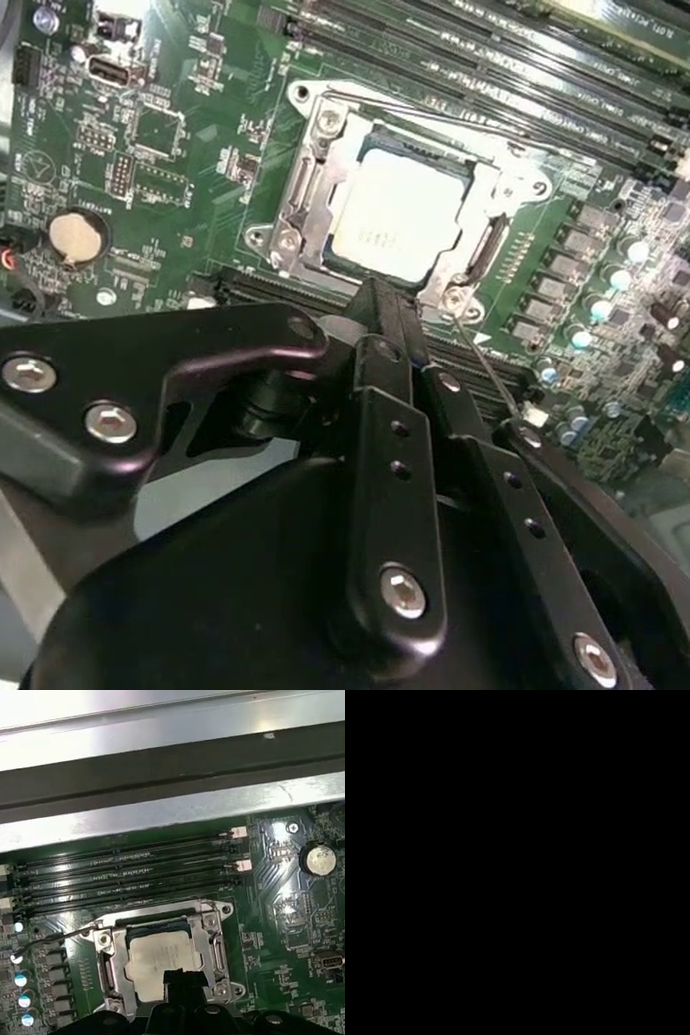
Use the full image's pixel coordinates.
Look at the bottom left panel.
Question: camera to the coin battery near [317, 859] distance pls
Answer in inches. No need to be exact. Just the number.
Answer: 9

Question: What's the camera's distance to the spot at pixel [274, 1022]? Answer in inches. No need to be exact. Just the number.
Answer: 4

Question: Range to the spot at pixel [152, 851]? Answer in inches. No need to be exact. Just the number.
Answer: 9

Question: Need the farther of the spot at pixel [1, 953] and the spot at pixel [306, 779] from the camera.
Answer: spot at pixel [1, 953]

